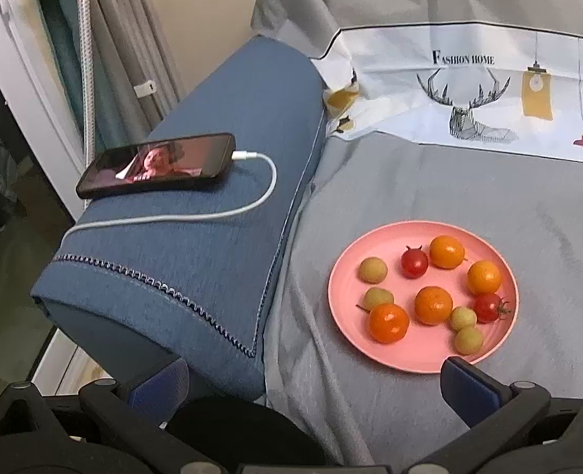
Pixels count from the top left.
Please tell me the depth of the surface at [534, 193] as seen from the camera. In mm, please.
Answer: 477
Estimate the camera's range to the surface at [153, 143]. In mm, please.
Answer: 388
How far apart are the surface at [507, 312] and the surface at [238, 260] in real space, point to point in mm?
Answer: 264
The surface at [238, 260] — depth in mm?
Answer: 341
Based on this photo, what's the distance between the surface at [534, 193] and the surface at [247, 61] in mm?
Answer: 493
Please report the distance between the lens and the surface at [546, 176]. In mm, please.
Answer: 499
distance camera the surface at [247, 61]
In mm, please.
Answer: 598
